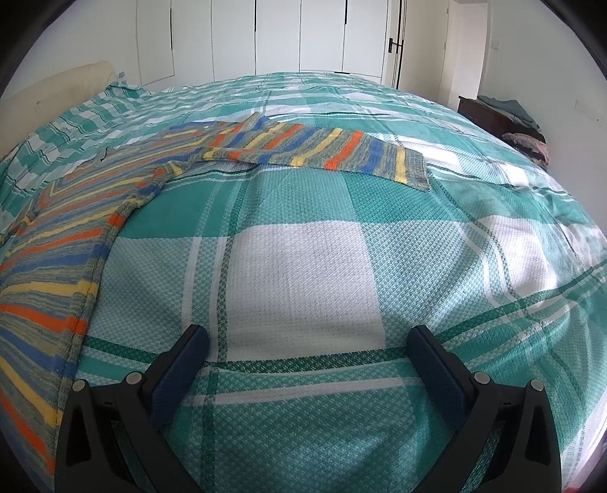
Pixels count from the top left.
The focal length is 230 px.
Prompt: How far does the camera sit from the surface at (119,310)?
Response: About 0.096 m.

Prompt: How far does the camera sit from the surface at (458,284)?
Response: About 0.107 m.

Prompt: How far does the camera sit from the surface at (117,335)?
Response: About 0.088 m.

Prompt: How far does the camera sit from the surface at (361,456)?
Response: About 0.062 m.

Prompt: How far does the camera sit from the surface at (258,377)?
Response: About 0.084 m.

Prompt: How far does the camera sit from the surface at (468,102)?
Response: About 1.183 m.

